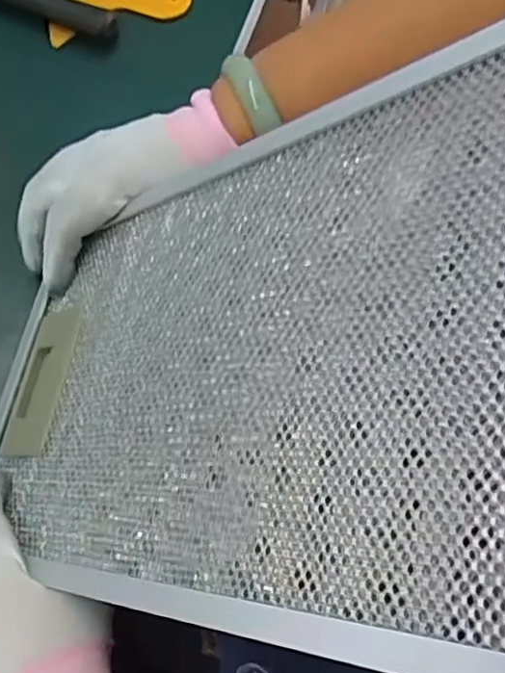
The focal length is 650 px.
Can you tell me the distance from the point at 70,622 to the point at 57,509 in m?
0.05

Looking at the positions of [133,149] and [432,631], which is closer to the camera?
[432,631]

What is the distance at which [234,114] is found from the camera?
1.200 ft

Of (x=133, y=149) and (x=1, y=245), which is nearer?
(x=133, y=149)

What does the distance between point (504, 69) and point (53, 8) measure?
0.36m

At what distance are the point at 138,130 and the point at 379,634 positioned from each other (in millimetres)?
298

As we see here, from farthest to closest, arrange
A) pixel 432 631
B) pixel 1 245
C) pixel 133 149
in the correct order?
1. pixel 1 245
2. pixel 133 149
3. pixel 432 631

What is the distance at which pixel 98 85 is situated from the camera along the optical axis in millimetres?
484

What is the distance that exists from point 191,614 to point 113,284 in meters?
0.19

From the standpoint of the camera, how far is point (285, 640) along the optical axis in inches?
7.41

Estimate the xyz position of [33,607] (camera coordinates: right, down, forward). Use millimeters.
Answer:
(-96, 118, 267)

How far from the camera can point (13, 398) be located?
1.196ft

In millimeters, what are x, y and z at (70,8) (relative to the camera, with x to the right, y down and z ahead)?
(-124, -218, 479)

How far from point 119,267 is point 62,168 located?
0.07m

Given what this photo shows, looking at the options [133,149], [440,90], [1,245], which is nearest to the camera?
[440,90]

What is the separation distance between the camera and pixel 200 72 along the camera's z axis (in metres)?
0.51

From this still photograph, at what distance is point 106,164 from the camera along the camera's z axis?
0.37 m

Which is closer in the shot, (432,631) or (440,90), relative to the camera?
(432,631)

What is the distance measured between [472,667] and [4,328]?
0.33 m

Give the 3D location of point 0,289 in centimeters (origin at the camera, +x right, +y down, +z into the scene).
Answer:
(-15.5, -2.6, 40.6)

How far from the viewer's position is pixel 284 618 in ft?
0.63

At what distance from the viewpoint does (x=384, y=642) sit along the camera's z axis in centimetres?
17.1

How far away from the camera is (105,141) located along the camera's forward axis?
377 mm
